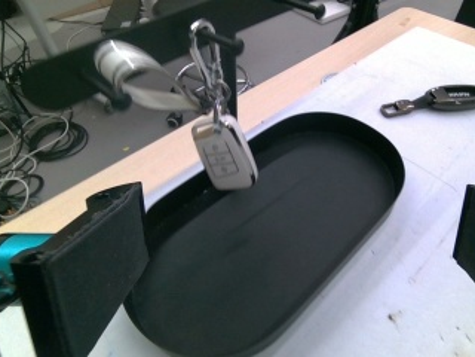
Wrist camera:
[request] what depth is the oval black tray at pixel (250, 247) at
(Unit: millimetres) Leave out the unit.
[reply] 293
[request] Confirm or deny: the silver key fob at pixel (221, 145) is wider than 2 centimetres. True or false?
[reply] true
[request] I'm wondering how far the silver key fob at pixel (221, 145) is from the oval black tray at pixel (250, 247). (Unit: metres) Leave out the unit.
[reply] 0.104
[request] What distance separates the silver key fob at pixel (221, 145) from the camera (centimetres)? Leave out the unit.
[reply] 24.1
